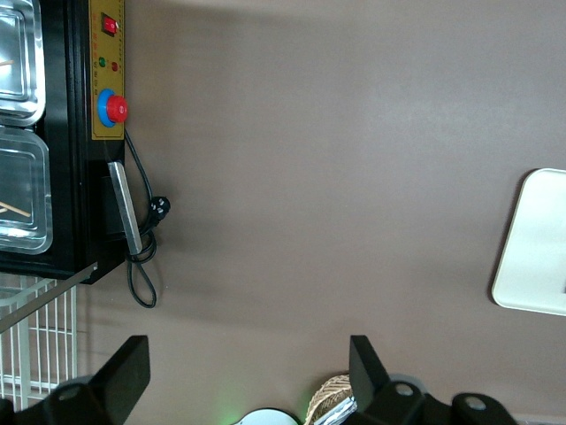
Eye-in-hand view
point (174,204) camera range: 63cm
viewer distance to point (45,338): 70cm
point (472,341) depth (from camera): 64cm
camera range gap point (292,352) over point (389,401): 58cm
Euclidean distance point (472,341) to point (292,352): 34cm
